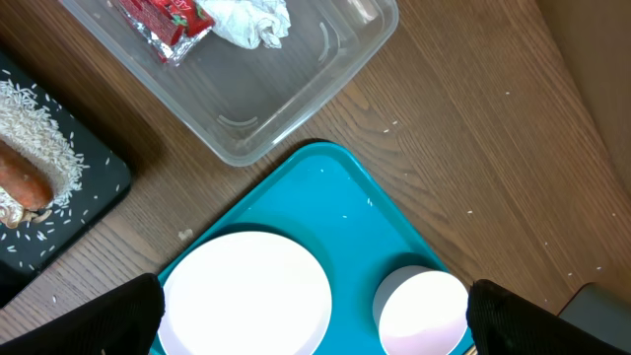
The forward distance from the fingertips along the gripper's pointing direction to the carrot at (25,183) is 0.18 m.
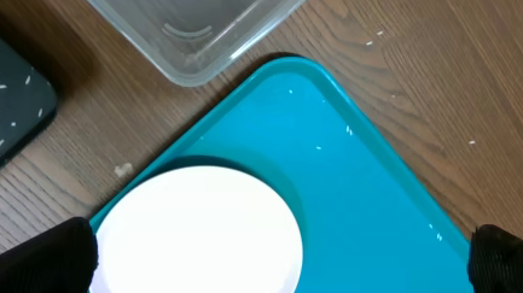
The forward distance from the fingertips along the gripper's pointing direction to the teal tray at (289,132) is 0.25 m.
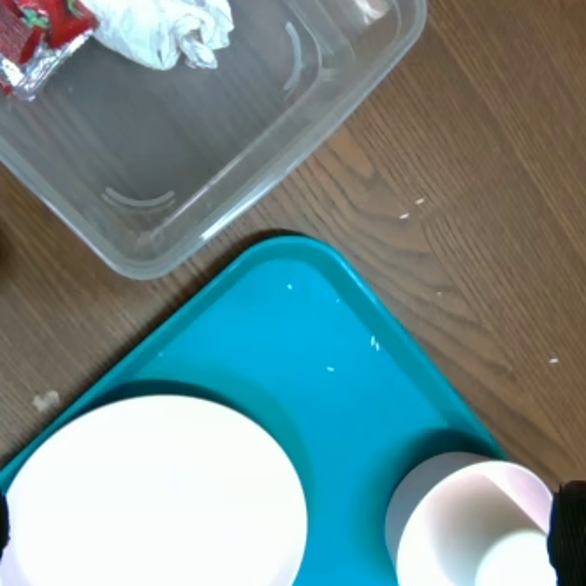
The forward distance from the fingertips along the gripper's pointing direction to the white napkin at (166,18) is 0.24 m.
